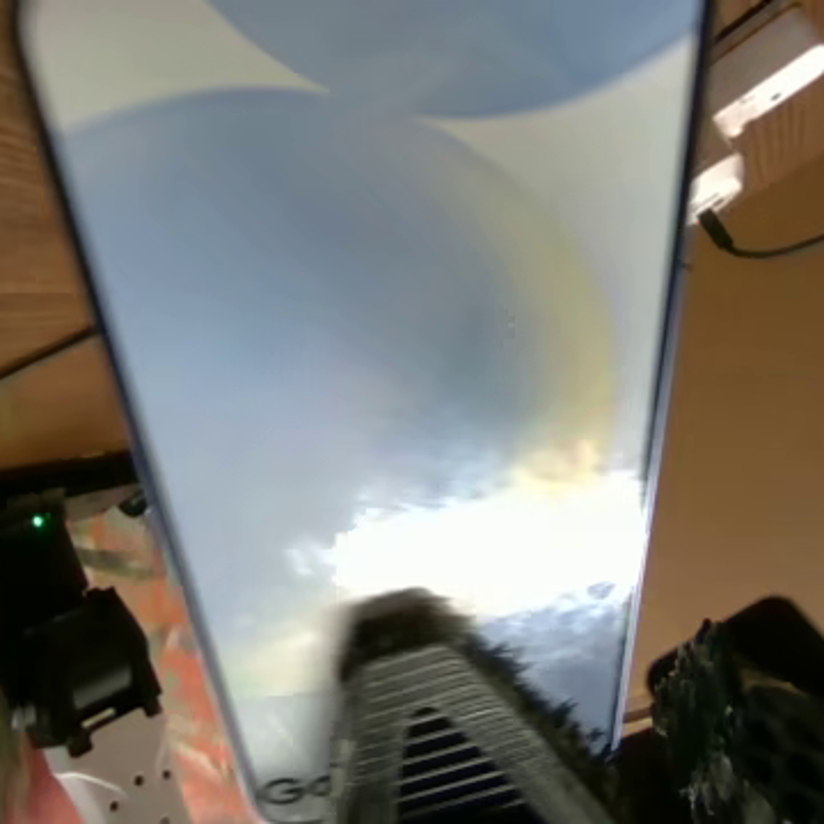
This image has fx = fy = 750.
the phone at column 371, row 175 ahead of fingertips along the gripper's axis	18 millimetres
